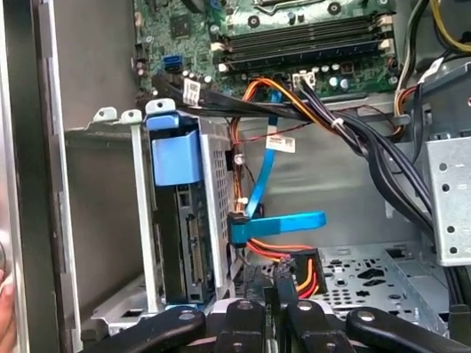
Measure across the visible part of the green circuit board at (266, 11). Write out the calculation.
Actual span ≈ 24.4 cm
Edges: (135, 11), (391, 11)
Span in the image = 391 - 135 = 256 px
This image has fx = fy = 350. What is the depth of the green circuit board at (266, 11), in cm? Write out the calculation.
Depth = focal length · actual span / span in the image = 350 · 24.4 / 256 = 33.4 cm
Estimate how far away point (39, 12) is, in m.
0.20
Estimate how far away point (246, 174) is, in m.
0.30
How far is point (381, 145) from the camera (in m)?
0.25
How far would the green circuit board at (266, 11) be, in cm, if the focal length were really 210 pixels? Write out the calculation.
Depth = focal length · actual span / span in the image = 210 · 24.4 / 256 = 20.0 cm
